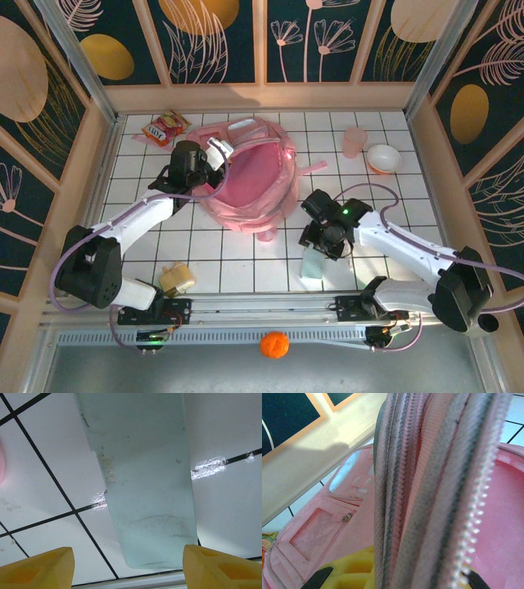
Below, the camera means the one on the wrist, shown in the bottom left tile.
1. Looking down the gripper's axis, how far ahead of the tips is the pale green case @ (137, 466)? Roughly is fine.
About 2 inches
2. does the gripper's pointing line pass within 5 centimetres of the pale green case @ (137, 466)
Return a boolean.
True
